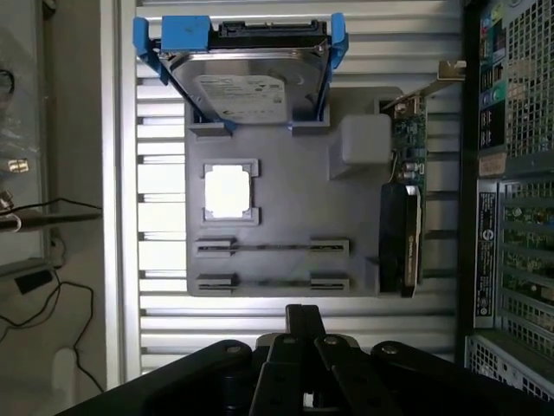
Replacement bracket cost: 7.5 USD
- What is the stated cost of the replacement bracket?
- The stated cost of the replacement bracket is 7.5 USD.
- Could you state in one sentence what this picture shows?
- The picture shows an overhead view of computer components arranged in a grey holder on a ridged metallic surface, with a black robotic gripper at the bottom.
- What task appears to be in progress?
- Computer component assembly or disassembly.
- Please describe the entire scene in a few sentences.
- A grey fixture rests on a ridged metallic work surface and holds several computer parts, including a hard drive in a blue bracket, a bright square component and a circuit board with a dark casing. Black gripper fingers extend into view from the bottom edge. Part of a computer chassis with perforated metal panels stands on the right, and cables lie on the left.
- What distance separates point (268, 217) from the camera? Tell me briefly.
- Along the camera's viewing axis, point (268, 217) is 0.339 m out.
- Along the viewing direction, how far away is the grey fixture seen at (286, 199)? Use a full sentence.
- Relative to the camera, the grey fixture seen at (286, 199) sits at a depth of 0.338 m.
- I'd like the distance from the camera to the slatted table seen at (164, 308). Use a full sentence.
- From the viewpoint of this photo, the slatted table seen at (164, 308) is 0.355 m away.
